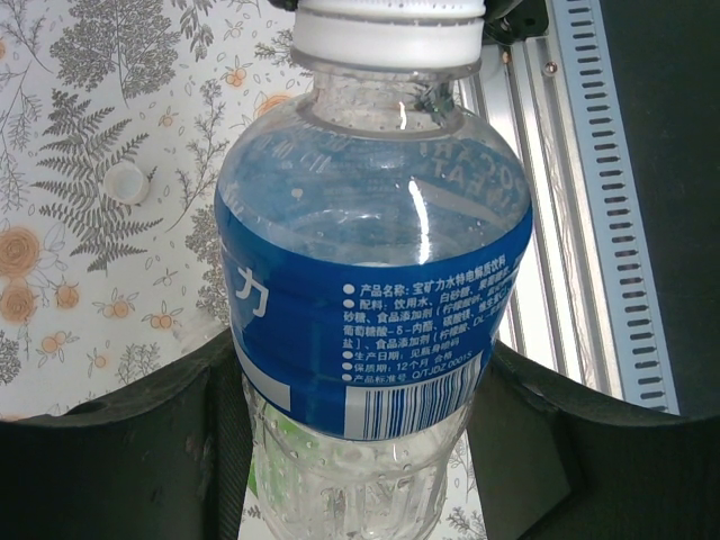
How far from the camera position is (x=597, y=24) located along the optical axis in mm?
368

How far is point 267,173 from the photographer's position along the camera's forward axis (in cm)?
7.6

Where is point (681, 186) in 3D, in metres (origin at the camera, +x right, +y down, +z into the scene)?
(0.264, -0.069, 0.354)

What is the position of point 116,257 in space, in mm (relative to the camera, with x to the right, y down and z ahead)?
(-189, -11, 347)

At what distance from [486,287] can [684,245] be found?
36.8 centimetres

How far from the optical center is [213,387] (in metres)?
0.10

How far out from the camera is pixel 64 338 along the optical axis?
34.0 cm

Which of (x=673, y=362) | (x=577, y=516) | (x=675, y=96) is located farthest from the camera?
(x=675, y=96)

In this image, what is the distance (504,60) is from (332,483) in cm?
37.1

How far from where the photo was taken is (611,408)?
0.235 feet

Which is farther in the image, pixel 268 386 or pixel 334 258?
pixel 268 386

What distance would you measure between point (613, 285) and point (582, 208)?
6.5 centimetres

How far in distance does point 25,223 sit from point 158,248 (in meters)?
0.11

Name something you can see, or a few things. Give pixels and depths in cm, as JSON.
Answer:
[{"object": "loose white cap", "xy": [129, 182], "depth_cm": 33.8}]

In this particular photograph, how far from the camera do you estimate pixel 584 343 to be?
1.117 ft

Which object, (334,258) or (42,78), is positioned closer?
(334,258)

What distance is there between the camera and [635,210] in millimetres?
352

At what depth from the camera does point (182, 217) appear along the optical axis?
35.0cm
